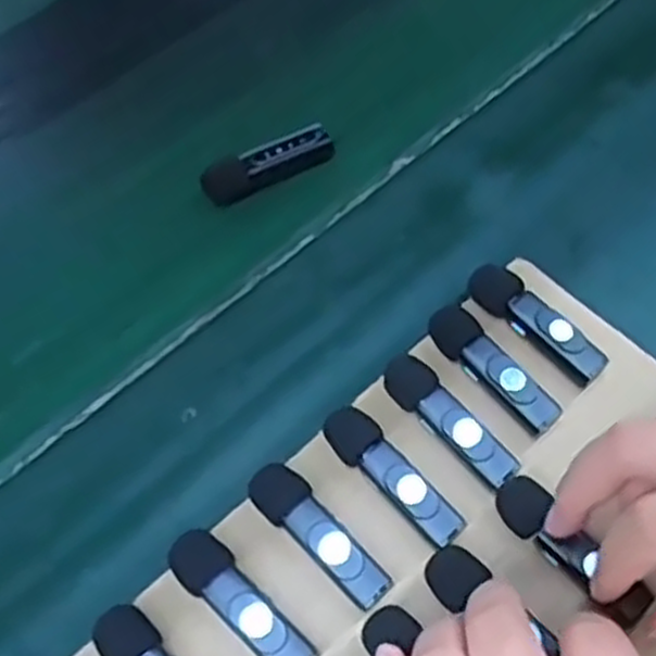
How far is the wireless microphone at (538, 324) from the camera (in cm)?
35.7
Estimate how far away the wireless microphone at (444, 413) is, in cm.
33.4
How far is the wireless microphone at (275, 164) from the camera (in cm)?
41.3
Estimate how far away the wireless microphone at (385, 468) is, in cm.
32.4
